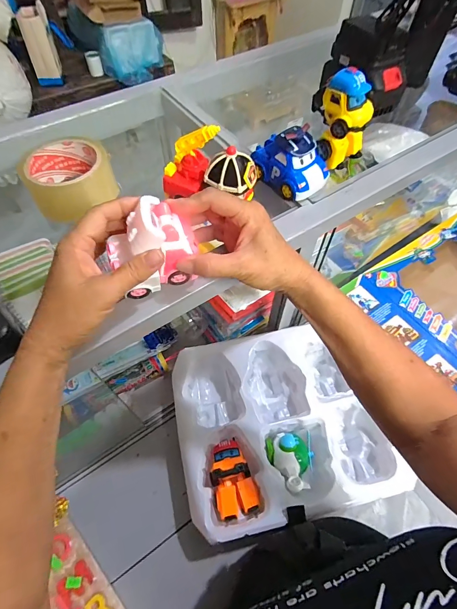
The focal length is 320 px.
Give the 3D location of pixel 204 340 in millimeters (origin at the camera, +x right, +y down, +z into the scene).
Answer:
(-52, 77, 684)

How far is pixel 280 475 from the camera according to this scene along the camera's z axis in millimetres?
489

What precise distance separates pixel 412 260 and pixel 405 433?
49.2 centimetres

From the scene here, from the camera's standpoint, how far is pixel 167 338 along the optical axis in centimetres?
64.6

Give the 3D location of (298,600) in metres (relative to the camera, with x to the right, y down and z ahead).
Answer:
(0.050, 0.211, 0.231)

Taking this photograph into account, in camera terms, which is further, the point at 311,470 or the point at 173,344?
the point at 173,344

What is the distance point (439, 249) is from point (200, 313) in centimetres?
65.8

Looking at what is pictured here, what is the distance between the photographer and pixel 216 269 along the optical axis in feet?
0.941

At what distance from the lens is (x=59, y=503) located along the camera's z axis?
52.2 cm

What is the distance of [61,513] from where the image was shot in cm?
51.6

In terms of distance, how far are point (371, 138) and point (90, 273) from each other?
980 millimetres

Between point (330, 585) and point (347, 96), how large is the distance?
46.4cm

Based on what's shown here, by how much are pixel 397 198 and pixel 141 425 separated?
778mm

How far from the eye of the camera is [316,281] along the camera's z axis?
0.309m

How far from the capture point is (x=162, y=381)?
25.08 inches

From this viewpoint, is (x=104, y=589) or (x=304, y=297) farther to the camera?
(x=104, y=589)

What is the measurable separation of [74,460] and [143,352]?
21.2 centimetres

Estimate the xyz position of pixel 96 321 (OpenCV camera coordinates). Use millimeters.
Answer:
(-105, 14, 256)

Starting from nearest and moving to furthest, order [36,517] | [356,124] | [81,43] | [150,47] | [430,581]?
[430,581], [36,517], [356,124], [150,47], [81,43]

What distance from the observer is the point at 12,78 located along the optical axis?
4.545 feet

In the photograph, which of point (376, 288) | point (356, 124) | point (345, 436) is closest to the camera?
point (356, 124)

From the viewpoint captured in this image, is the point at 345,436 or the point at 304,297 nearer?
the point at 304,297

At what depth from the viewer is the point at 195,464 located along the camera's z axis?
0.502m
